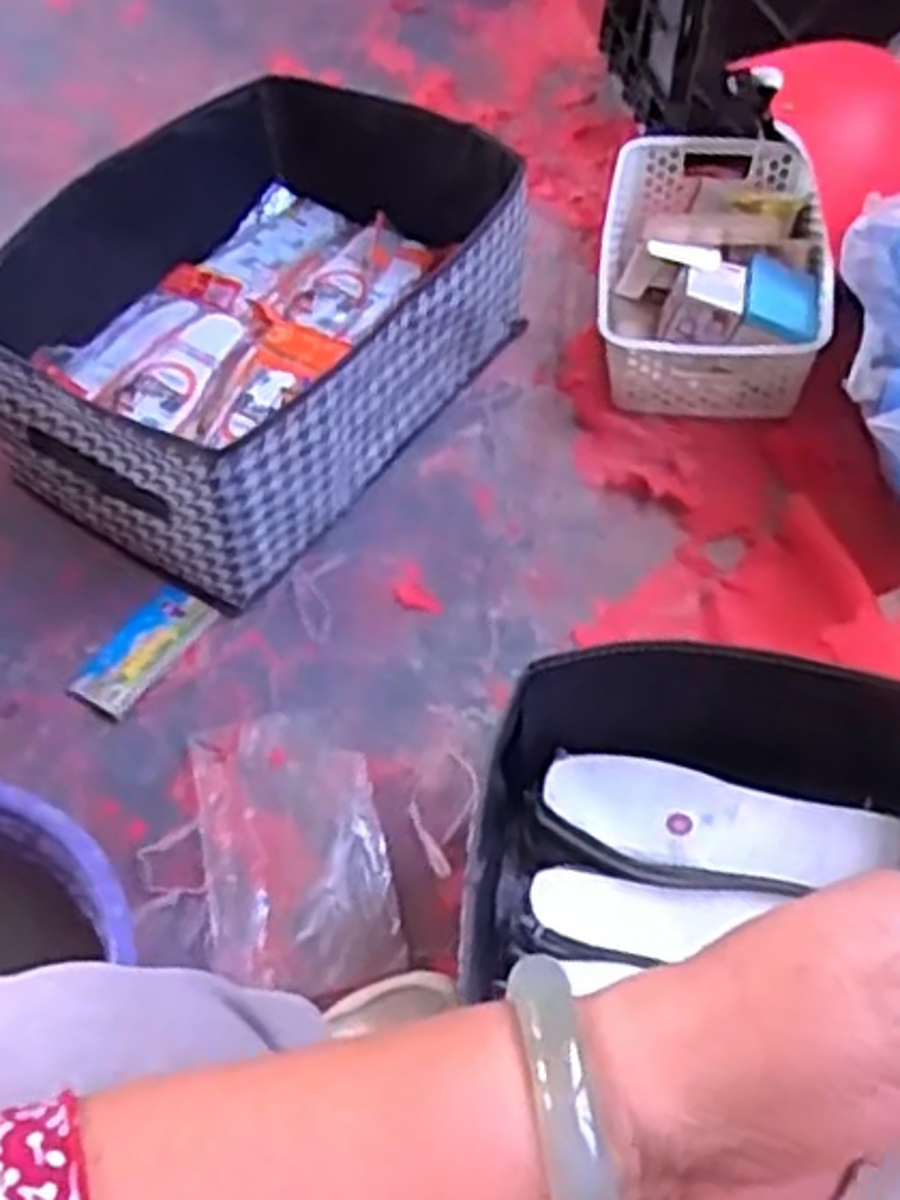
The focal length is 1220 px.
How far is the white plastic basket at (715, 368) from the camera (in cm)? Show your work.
Endpoints: (715, 136), (715, 418)
Physical size ≈ 26.1 cm
Apparent size = 418 - 136 = 282 px
Depth = focal length * physical size / apparent size = 1220 * 26.1 / 282 = 112.9 cm
